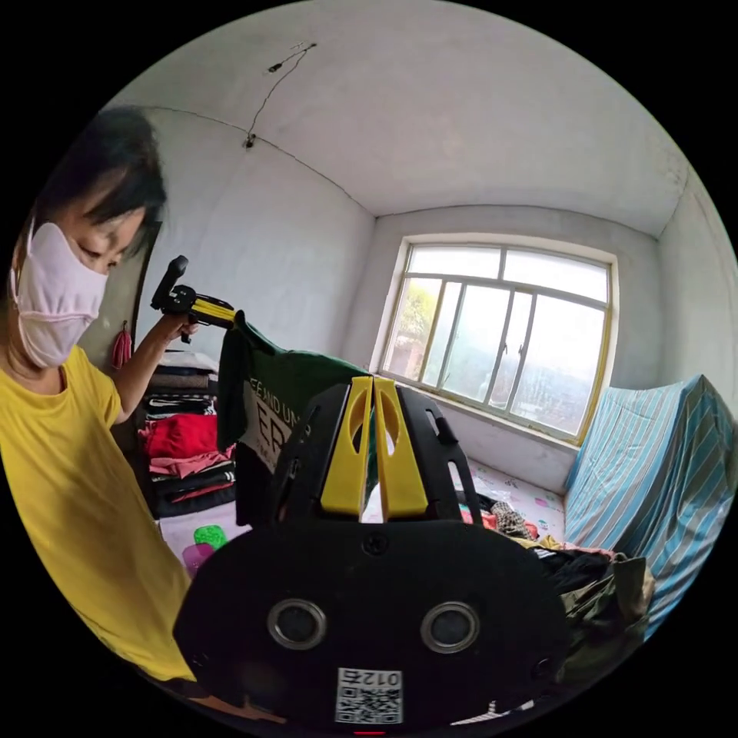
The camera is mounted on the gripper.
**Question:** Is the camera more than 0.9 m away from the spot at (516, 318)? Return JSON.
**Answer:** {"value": true}

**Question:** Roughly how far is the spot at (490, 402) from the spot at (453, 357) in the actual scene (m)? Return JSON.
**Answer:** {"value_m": 0.8}

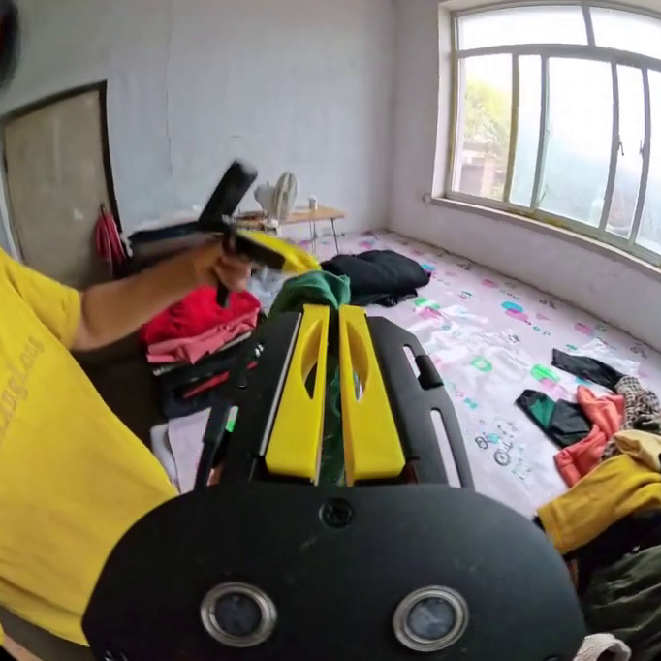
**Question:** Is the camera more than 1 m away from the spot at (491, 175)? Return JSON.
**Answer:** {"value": true}

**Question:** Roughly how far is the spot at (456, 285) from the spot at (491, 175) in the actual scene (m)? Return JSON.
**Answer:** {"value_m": 1.4}

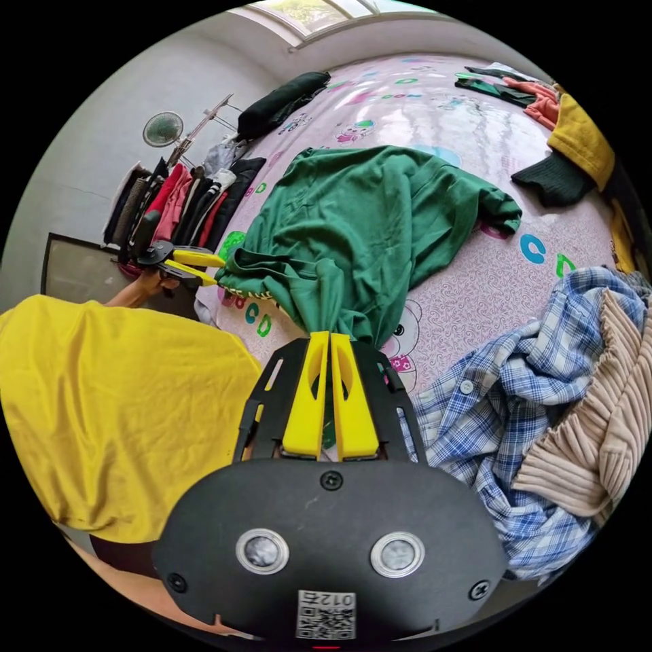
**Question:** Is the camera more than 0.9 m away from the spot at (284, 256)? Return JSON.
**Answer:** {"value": false}

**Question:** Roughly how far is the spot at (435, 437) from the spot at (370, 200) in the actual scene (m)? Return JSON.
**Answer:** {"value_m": 0.4}

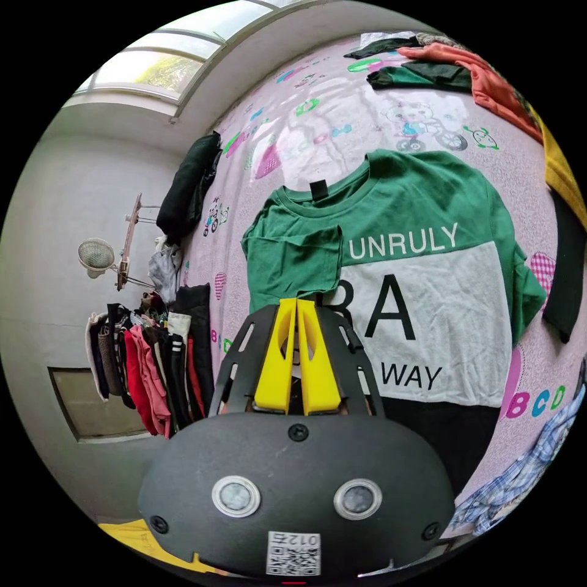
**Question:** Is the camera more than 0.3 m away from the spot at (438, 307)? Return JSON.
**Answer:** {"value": false}

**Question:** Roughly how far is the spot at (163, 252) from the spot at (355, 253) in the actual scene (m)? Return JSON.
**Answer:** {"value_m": 1.4}

